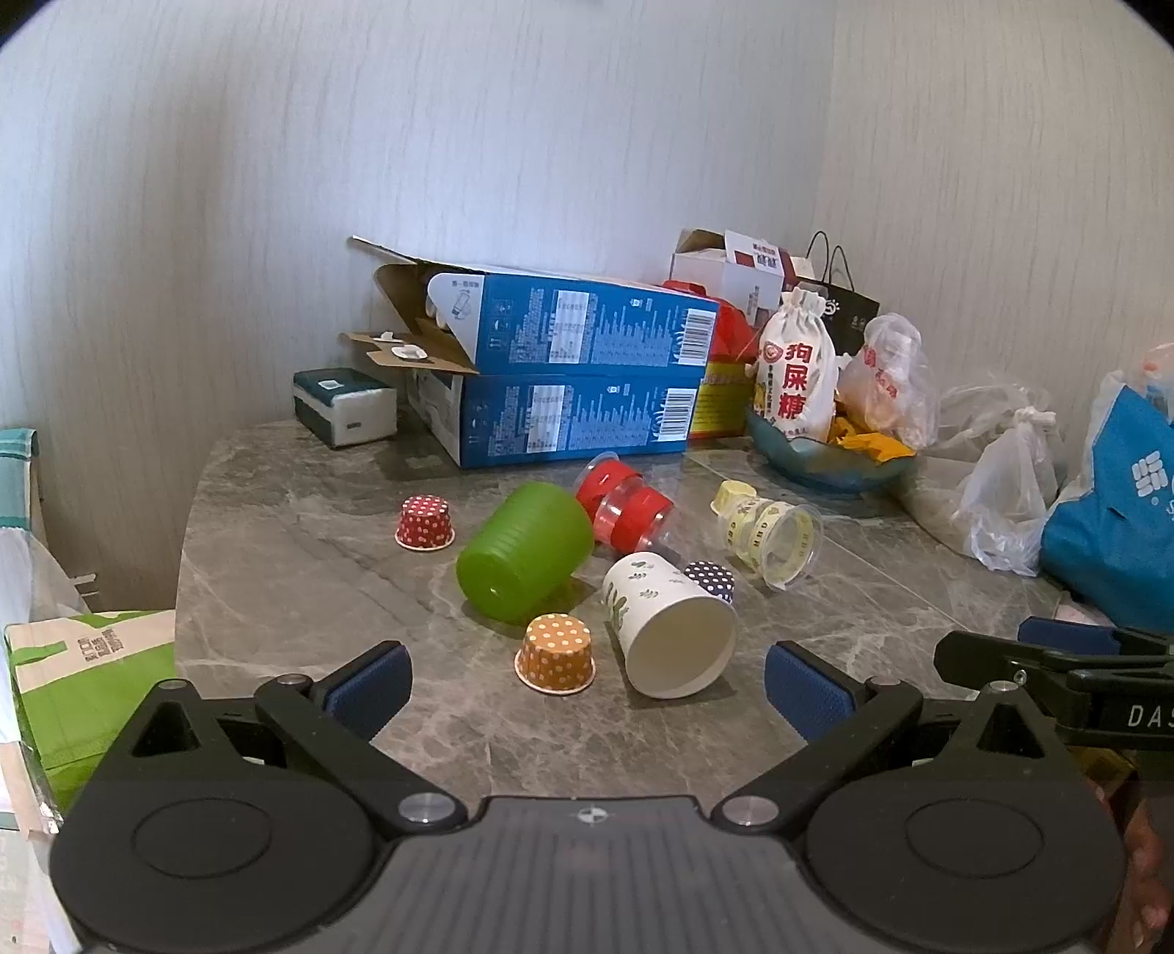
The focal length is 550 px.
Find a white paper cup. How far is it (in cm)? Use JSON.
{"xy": [662, 630], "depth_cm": 29.4}
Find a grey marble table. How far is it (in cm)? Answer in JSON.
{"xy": [310, 557], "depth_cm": 39.2}
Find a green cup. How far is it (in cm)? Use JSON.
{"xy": [524, 550], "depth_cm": 34.8}
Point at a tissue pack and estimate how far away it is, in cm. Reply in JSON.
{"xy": [344, 407], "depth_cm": 56.6}
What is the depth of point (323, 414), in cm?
57.7
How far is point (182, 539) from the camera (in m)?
0.637
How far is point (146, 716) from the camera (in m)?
0.066
